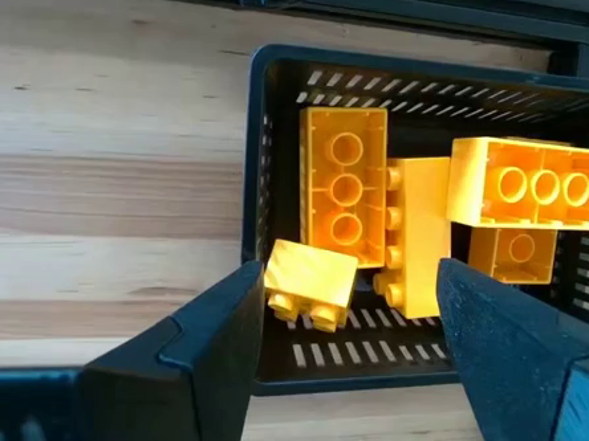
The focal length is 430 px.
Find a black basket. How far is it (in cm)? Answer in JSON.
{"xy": [449, 102], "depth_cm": 17.2}
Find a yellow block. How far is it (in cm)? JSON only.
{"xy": [417, 223], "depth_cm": 16.8}
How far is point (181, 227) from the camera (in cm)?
18.4
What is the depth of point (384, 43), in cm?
19.4
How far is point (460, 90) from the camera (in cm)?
15.8
